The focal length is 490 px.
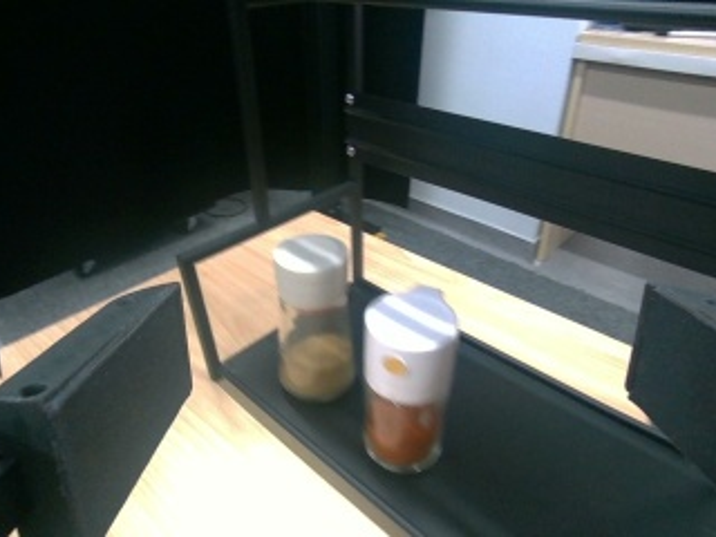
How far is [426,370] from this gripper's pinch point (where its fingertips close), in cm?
20.0

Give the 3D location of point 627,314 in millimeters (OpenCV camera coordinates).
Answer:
(894, 152, 1592)

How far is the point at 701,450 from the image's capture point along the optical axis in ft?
0.258

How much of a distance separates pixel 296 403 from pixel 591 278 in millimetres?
1635

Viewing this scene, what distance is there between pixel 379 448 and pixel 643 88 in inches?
56.70

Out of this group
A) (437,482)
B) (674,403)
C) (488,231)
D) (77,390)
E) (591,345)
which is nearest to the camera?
(77,390)

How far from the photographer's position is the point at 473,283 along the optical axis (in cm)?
60.9

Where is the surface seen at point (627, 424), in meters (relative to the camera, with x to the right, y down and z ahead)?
(0.221, 0.128, 0.393)

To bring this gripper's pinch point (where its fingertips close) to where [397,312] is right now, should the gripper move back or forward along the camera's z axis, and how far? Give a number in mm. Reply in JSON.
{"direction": "forward", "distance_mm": 198}

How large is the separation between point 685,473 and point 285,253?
0.341 meters

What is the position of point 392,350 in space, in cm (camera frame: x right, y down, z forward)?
(2.1, 4.9, 29.3)

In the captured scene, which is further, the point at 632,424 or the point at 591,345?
the point at 591,345

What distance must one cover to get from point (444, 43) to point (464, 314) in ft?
4.989

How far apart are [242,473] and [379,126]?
0.312 meters

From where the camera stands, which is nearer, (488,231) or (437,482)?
(437,482)

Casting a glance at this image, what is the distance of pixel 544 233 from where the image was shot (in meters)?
1.812

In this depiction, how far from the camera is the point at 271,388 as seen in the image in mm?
449

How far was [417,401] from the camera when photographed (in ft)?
1.038

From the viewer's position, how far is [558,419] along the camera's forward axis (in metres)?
0.406

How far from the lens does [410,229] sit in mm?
2123

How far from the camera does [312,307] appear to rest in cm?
38.1

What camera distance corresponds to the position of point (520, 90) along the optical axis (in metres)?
1.649

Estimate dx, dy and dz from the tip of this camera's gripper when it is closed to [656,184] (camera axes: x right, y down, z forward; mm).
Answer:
(168, -57, 174)

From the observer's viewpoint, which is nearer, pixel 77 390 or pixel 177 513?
pixel 77 390

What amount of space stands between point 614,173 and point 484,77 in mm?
1576

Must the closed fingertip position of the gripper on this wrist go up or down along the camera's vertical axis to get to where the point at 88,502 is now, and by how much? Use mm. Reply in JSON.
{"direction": "down", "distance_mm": 25}

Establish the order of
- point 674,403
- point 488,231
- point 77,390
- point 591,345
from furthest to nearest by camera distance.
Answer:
1. point 488,231
2. point 591,345
3. point 674,403
4. point 77,390
